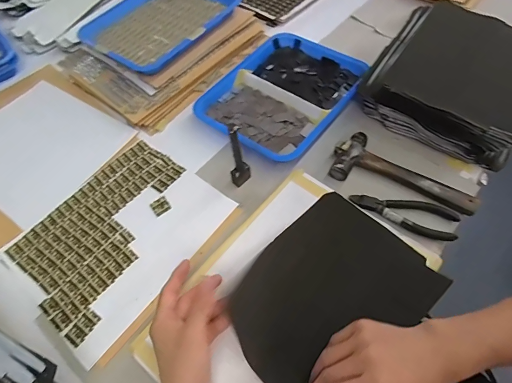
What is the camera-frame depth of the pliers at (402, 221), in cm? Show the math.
Edges: (348, 199), (456, 235)
Actual size across the line of sight ≈ 16.5 cm
Apparent size = √((456 - 348)² + (235 - 199)²) = 114 px
Focal length ≈ 350 px
Distance = focal length × actual size / apparent size = 350 × 16.5 / 114 = 50.7 cm
